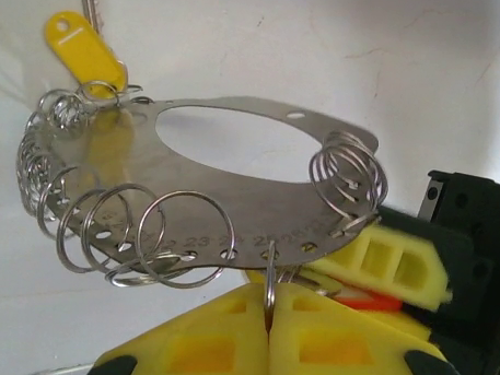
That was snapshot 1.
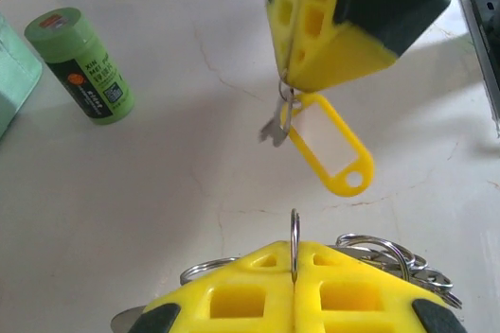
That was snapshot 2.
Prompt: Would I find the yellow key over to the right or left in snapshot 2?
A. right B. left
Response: A

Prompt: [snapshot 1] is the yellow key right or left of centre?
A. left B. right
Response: A

